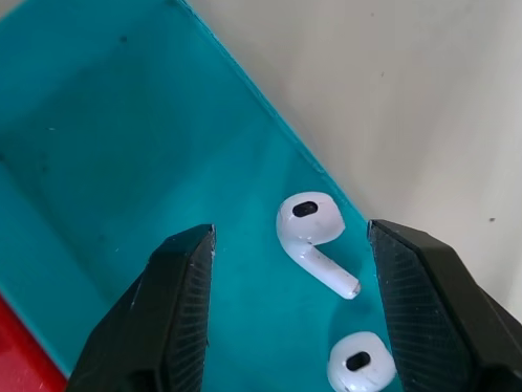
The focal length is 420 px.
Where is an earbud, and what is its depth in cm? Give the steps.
Location: (309, 221)
Edges: (301, 193), (325, 284)
Span in the image = sqrt((325 - 301)^2 + (284 - 193)^2) = 94 px
True span: about 2.5 cm
Depth = focal length * true span / span in the image = 420 * 2.5 / 94 = 11.2 cm
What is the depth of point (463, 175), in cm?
12.9
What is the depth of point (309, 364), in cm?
12.1
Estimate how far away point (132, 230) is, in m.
0.122
